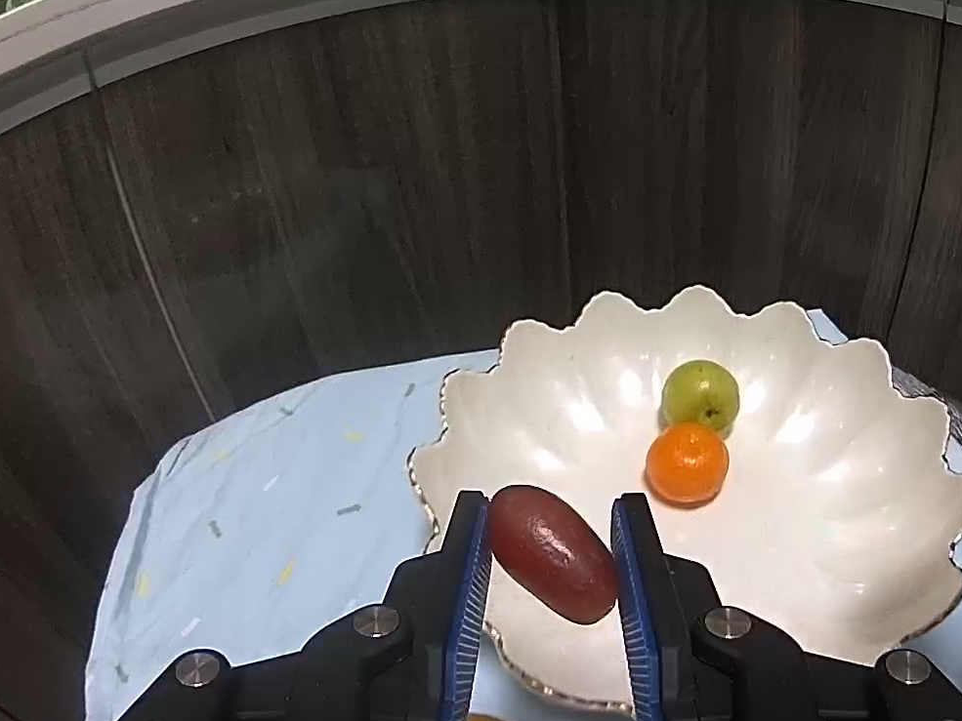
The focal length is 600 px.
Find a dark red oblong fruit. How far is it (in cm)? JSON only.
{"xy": [554, 554], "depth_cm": 10.3}
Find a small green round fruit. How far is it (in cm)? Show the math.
Position in the image: (700, 393)
Edges: (662, 390), (739, 403)
Apparent span = √((739 - 662)² + (403 - 390)²) = 78 px
Physical span ≈ 4.7 cm
Depth = focal length · physical span / apparent span = 600 · 4.7 / 78 = 36.2 cm
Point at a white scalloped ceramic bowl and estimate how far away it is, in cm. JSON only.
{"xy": [852, 525], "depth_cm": 29.2}
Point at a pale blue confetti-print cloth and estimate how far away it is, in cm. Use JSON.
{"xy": [246, 476], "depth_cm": 35.7}
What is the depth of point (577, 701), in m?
0.18
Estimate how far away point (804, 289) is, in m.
0.51
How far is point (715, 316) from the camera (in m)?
0.38
